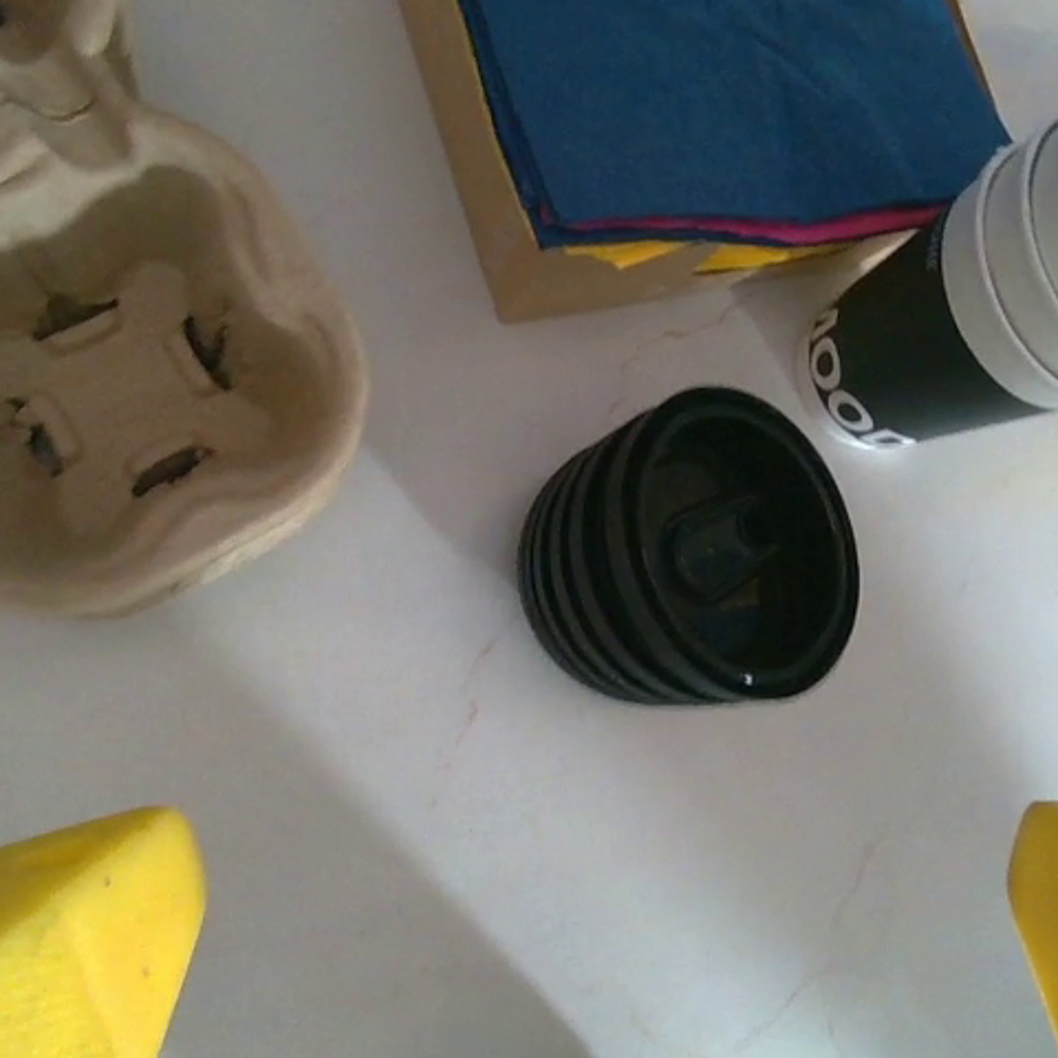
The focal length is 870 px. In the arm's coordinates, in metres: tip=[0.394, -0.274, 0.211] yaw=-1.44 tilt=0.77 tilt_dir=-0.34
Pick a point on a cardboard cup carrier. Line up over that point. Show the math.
Cardboard cup carrier: at (104, 397)
Where the gripper would land: (353, 772)
Gap right in the picture ≈ -0.073 m
Gap up in the picture ≈ 0.098 m
Picture right, in the arm's axes = (cos(yaw), sin(yaw)) = (cos(-1.44), sin(-1.44)) = (0.130, -0.991)
Picture up, in the arm's axes = (-sin(yaw), cos(yaw)) = (0.991, 0.130)
Move = gap right · picture right + gap up · picture up = -0.073 · (0.130, -0.991) + 0.098 · (0.991, 0.130) = (0.088, 0.085) m
Goal = tip + move = (0.394, -0.274) + (0.088, 0.085) = (0.482, -0.189) m
Distance to move = √(0.088² + 0.085²) = 0.122 m
Lined up before the move (within 0.02 m)? 0.122 ≥ 0.02, so no
